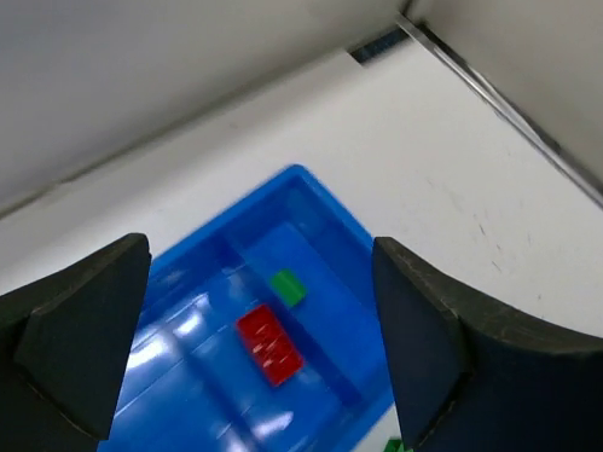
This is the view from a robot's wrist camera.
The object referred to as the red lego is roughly 6 centimetres long.
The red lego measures 4 centimetres across.
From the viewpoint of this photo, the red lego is 41 centimetres away.
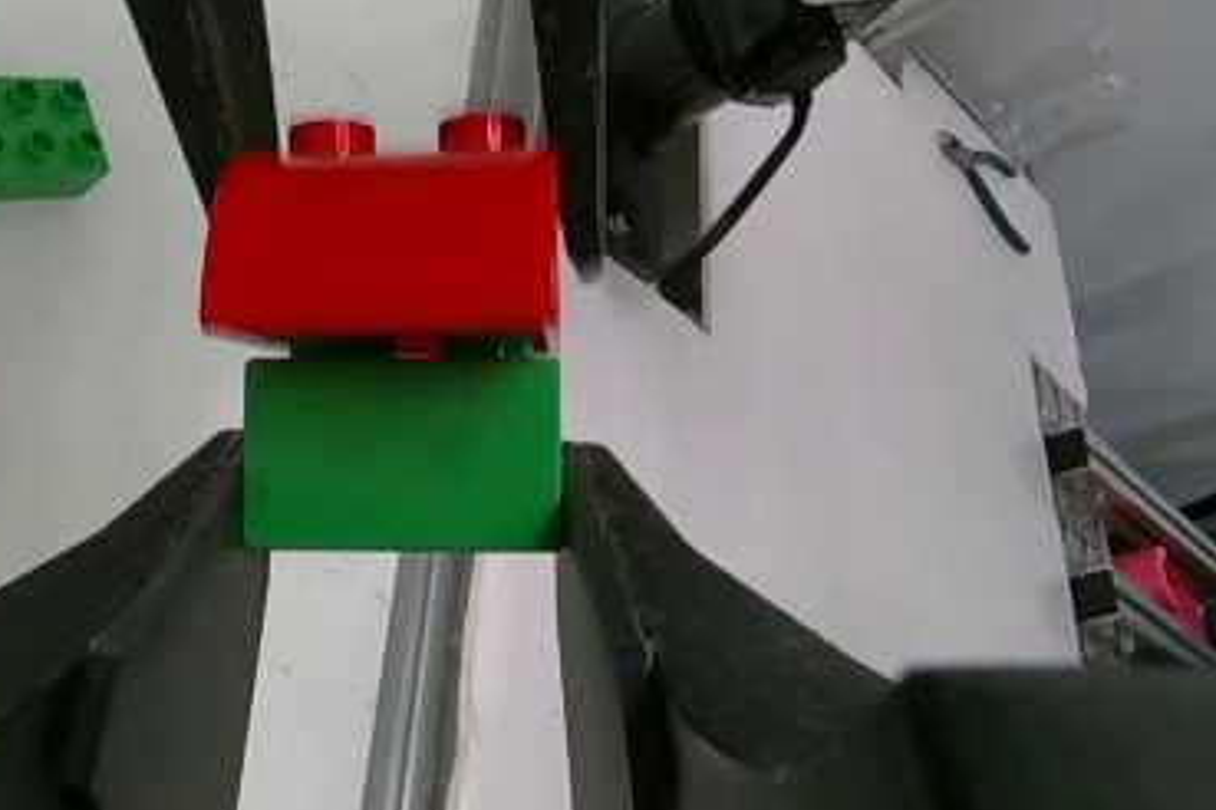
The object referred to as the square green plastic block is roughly 3 centimetres long.
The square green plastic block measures 2 centimetres across.
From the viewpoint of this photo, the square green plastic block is 13 centimetres away.
